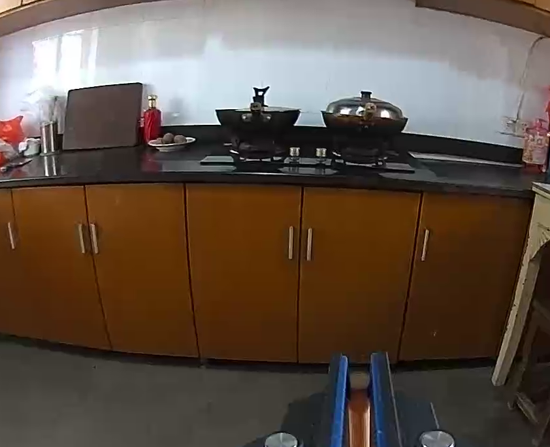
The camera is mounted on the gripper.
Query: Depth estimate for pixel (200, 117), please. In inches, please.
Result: It's about 68.9 in away.
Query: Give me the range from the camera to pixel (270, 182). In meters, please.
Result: It's 1.237 m away.
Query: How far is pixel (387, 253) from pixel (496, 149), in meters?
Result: Looks like 0.886 m.
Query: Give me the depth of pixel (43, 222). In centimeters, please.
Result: Maybe 133.7 cm.
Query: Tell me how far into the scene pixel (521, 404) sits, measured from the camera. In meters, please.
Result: About 1.089 m.
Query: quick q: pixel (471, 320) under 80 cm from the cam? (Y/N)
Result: N
